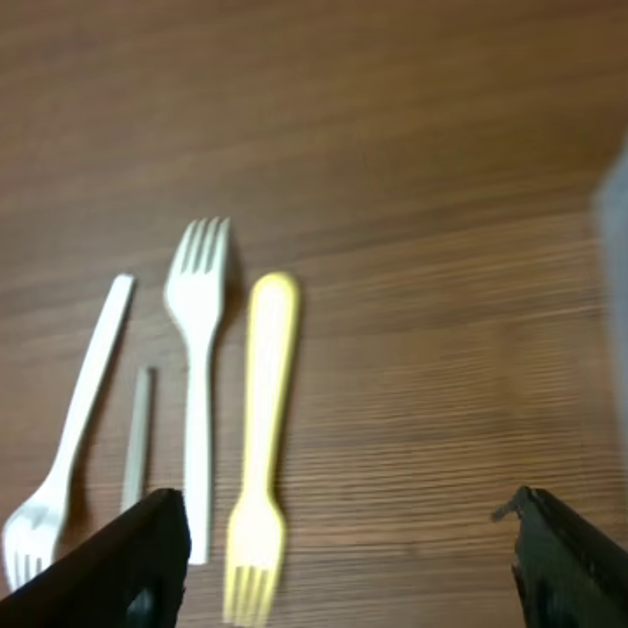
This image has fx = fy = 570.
Copying the photo's arrangement of the yellow handle seen at <273, 323> and the thin white handle seen at <109, 323> onto a shelf, which side would the thin white handle seen at <109, 323> occupy, right or left?
A: left
B: right
-> A: left
Which appears later when sweeping across the photo from left to right, the yellow handle seen at <273, 323> or the thin white handle seen at <109, 323>?
A: the thin white handle
B: the yellow handle
-> B: the yellow handle
Counting pixel columns from the left edge, does the white fork seen at <199, 269> come after the middle column?
A: yes
B: no
-> B: no
